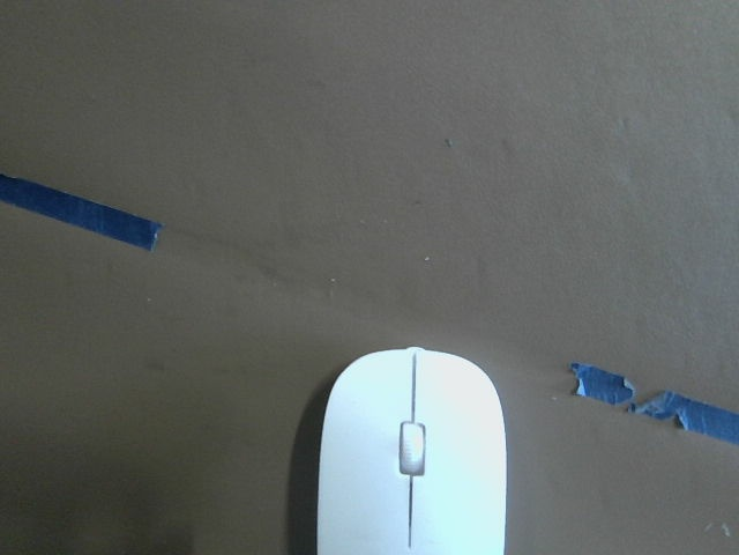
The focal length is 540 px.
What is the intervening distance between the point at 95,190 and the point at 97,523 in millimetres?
122

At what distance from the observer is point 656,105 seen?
0.530 feet

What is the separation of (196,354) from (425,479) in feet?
0.287

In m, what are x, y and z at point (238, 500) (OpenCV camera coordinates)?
(-0.047, 0.079, 0.192)

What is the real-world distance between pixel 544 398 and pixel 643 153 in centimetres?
8.3

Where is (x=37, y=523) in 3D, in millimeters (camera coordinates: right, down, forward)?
(-125, 91, 201)

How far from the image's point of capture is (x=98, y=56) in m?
0.174

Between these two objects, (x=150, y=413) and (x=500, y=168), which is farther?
(x=150, y=413)

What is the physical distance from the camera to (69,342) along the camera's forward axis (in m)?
0.190

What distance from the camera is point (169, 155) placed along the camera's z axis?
17.7 centimetres

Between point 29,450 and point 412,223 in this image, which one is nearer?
point 412,223

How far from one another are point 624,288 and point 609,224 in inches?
0.82

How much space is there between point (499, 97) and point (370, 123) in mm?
41

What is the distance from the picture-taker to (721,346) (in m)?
0.169

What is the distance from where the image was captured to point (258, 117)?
0.173 metres

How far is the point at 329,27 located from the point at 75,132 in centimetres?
9.1

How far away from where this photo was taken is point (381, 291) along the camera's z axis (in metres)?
0.177

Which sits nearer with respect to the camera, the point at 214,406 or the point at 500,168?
the point at 500,168

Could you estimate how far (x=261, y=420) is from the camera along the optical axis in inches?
7.38

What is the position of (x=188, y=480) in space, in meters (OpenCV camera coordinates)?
(-0.065, 0.072, 0.193)

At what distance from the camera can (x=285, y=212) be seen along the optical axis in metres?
0.176
